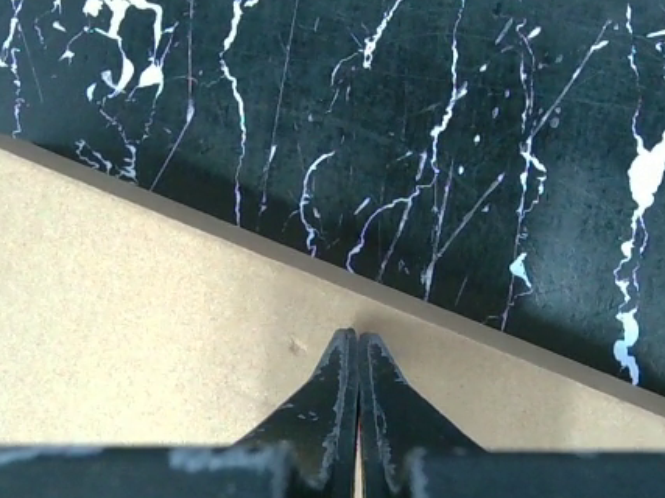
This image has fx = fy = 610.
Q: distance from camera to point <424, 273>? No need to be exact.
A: 0.21 m.
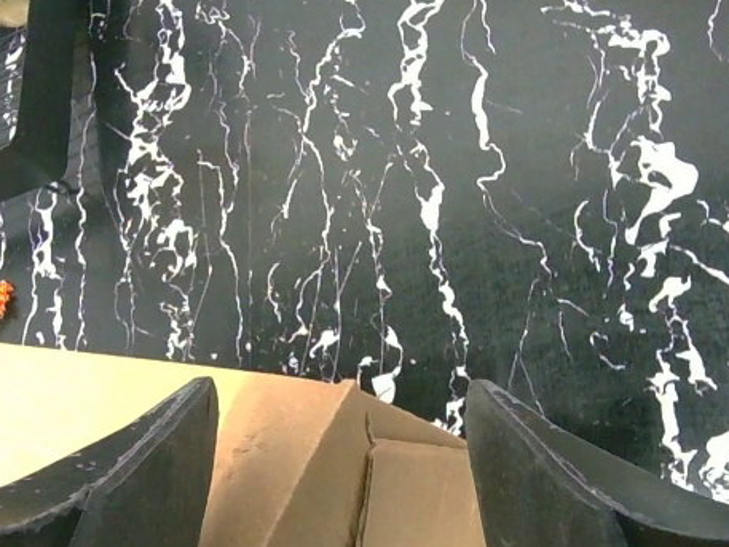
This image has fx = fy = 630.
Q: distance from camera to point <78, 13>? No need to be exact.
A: 0.56 m.
